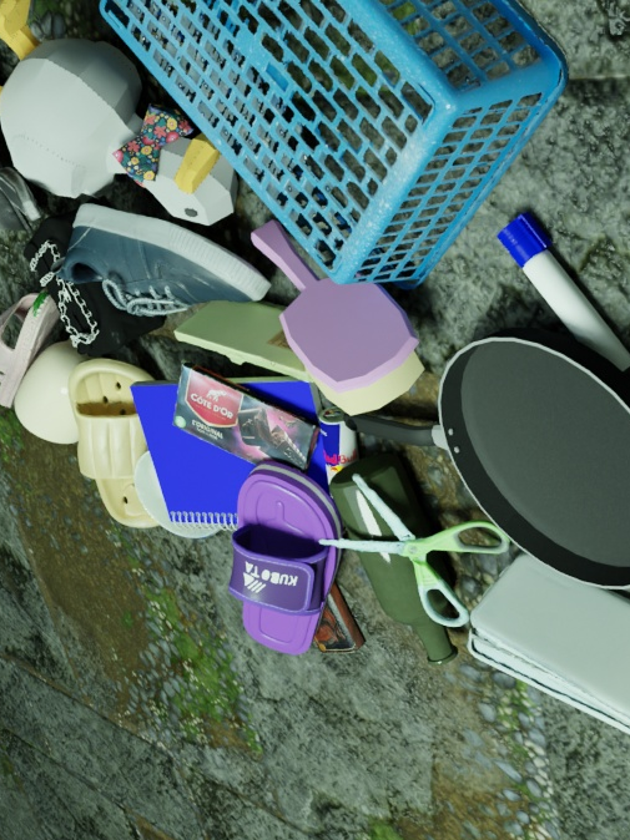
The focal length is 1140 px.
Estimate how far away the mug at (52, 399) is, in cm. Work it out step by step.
Edge pixels: (64, 340), (52, 443)
Real size across the line of sight ≈ 12.2 cm
Size in pixels = √((64 − 52)² + (443 − 340)²) = 104 px
Depth = focal length × real size ÷ size in pixels = 1140 × 12.2 ÷ 104 = 133.7 cm
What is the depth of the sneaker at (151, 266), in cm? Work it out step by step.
Edge pixels: (71, 224), (268, 290)
Real size across the line of sight ≈ 19.7 cm
Size in pixels = √((268 − 71)² + (290 − 224)²) = 208 px
Depth = focal length × real size ÷ size in pixels = 1140 × 19.7 ÷ 208 = 108.0 cm
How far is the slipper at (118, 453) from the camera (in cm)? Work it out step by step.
Edge pixels: (109, 358), (115, 520)
Real size across the line of sight ≈ 18.7 cm
Size in pixels = √((115 − 109)² + (520 − 358)²) = 162 px
Depth = focal length × real size ÷ size in pixels = 1140 × 18.7 ÷ 162 = 131.6 cm
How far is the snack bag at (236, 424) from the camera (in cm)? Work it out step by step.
Edge pixels: (176, 392), (310, 457)
Real size across the line of sight ≈ 14.6 cm
Size in pixels = √((310 − 176)² + (457 − 392)²) = 149 px
Depth = focal length × real size ÷ size in pixels = 1140 × 14.6 ÷ 149 = 111.7 cm
